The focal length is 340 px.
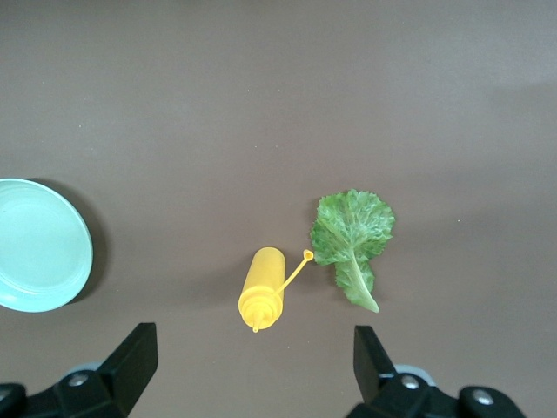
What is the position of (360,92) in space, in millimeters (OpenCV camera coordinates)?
(105, -155, 441)

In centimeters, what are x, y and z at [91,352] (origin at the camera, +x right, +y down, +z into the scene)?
(-30.3, 22.8, 53.6)

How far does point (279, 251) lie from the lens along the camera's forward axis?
489 mm

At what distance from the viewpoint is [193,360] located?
53.3 centimetres

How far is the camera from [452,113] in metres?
0.443

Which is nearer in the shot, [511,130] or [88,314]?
[511,130]

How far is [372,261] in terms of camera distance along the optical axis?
19.29 inches

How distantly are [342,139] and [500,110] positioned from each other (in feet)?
0.692

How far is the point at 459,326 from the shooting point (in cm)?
50.7

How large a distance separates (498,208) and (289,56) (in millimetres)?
355

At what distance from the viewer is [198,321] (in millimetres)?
518

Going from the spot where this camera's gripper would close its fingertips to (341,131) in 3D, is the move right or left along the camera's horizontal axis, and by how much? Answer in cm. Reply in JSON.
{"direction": "right", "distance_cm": 9.3}

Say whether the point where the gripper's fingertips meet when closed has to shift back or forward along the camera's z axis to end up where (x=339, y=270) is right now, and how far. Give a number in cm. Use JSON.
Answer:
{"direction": "forward", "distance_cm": 30.9}

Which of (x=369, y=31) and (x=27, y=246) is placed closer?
(x=369, y=31)

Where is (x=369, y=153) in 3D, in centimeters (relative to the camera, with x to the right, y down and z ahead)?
(12.1, -7.7, 45.7)

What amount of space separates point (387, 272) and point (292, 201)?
0.174m

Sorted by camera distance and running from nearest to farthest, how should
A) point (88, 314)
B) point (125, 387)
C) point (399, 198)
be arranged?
point (125, 387) → point (399, 198) → point (88, 314)

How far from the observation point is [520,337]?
0.508 m

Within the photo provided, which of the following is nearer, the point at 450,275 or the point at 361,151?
the point at 361,151

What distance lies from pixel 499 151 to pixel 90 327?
2.152 ft

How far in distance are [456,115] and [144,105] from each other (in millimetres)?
417

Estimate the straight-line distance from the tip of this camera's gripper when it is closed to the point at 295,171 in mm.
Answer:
324

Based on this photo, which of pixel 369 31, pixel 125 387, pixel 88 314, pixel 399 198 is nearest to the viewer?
pixel 125 387

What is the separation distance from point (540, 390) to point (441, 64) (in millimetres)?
520

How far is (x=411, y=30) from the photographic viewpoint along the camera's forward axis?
0.423m

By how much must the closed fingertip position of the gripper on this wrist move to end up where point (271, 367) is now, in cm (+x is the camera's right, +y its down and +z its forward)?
(-0.3, 19.0, 36.8)

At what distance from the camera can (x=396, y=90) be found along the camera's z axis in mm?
439
